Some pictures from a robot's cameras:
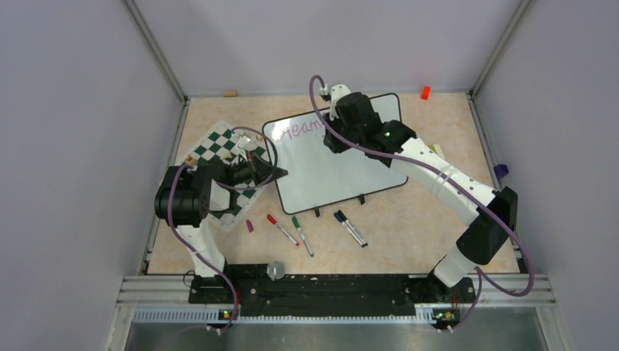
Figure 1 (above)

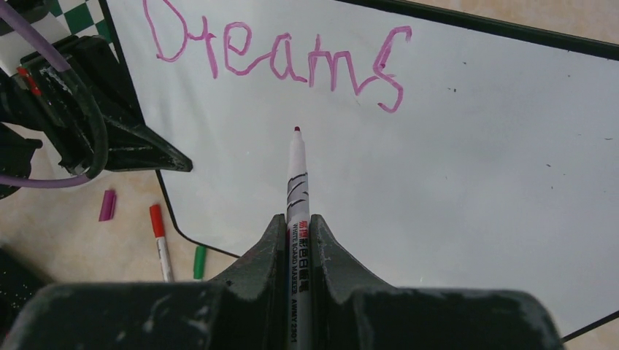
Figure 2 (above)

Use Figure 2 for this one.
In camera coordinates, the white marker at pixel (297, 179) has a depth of 0.145 m.
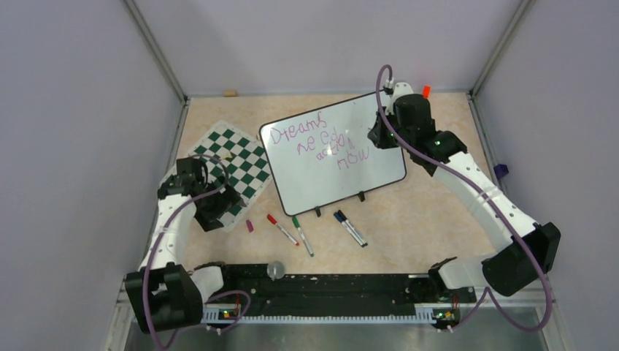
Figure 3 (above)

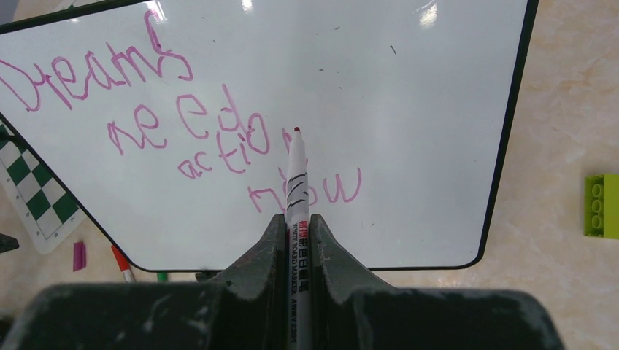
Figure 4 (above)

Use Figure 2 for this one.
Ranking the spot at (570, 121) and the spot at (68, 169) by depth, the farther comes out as the spot at (68, 169).
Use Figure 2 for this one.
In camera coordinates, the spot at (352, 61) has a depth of 0.175 m.
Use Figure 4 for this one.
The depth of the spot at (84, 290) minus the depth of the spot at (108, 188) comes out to -0.286 m.
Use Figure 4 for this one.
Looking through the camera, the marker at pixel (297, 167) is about 0.151 m away.
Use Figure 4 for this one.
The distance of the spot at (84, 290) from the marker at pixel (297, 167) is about 0.119 m.
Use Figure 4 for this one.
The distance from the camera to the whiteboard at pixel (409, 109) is 0.223 m.
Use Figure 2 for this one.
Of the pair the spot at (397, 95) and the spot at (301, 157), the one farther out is the spot at (397, 95).
